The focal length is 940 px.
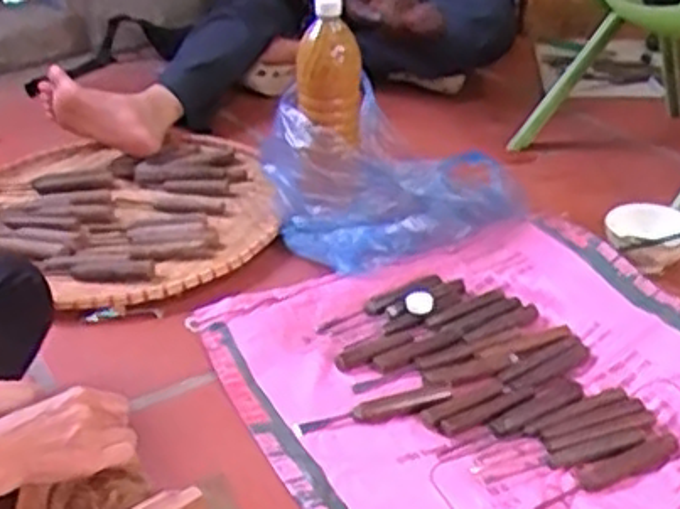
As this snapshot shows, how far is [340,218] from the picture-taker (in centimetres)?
120.2

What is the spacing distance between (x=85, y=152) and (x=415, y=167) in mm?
545

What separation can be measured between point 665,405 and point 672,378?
0.106ft

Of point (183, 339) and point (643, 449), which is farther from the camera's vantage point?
point (183, 339)

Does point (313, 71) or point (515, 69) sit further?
point (515, 69)

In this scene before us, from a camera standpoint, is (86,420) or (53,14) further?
(53,14)

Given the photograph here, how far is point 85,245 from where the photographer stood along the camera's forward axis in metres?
1.199

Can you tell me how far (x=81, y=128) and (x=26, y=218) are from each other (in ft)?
0.575

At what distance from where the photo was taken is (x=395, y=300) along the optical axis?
1.118 meters

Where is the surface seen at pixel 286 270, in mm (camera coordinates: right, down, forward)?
(-69, 20, 1198)

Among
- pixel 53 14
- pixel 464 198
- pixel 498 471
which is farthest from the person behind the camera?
pixel 53 14

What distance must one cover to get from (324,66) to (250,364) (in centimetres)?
37.4

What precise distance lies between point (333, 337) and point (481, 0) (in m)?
0.728

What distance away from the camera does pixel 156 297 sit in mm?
1130

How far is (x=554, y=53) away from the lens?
1.745 metres

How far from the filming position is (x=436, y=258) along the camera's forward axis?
119.0 centimetres

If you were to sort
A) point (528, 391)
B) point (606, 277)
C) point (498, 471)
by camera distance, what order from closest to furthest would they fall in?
point (498, 471) < point (528, 391) < point (606, 277)

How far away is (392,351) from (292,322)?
0.126 metres

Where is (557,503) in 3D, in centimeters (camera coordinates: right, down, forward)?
(19.7, 22.6, 86.0)

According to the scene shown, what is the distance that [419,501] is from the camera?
0.866 m

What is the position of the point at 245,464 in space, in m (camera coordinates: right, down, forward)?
(-0.090, 0.200, 0.894)

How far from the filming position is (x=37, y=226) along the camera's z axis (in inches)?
50.00

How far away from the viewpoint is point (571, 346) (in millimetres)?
1047
